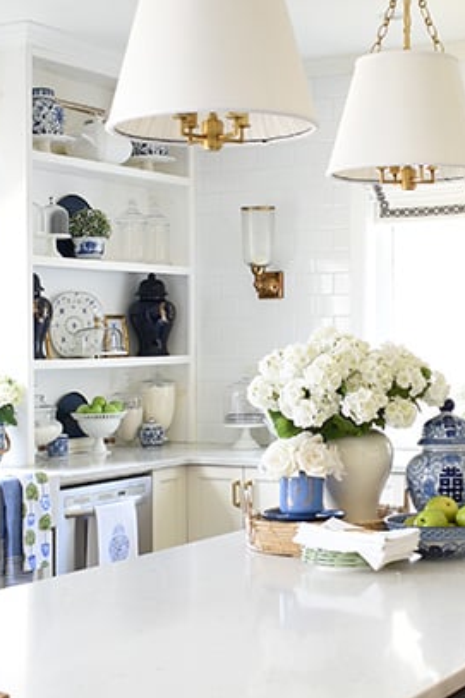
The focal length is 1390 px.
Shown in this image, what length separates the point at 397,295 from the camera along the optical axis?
20.8 ft

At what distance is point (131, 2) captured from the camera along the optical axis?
5.42 m

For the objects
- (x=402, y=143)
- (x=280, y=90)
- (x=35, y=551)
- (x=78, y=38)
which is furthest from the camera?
(x=78, y=38)

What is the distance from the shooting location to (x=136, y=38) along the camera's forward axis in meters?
2.53

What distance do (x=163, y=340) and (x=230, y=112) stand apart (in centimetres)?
419

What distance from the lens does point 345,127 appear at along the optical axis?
328 centimetres

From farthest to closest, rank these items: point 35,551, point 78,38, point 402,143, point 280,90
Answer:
point 78,38 > point 35,551 > point 402,143 > point 280,90

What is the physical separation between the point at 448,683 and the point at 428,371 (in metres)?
1.34

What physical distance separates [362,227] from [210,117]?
3668 mm

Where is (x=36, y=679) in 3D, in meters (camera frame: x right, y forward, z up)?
(-0.29, 2.04, -0.49)

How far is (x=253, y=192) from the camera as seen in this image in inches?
261

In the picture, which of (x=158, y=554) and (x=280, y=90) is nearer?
(x=280, y=90)

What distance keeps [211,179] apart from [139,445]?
4.36ft

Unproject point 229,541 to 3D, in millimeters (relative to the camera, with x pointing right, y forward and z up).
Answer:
(-9, 3597, -501)

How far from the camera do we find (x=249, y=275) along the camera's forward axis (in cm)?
668

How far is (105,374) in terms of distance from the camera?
653cm

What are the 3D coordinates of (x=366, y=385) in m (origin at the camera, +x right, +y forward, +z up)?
(0.31, 3.20, -0.08)

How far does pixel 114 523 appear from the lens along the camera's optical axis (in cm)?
548

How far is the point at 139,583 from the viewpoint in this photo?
294 centimetres

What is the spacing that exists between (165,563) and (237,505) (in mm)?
2768

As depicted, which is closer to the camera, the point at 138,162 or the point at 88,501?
the point at 88,501

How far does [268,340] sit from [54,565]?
184 centimetres
